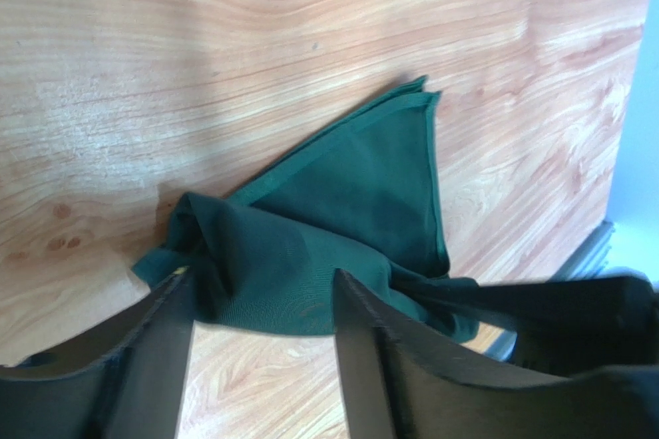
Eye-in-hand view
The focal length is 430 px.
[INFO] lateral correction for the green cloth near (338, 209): right
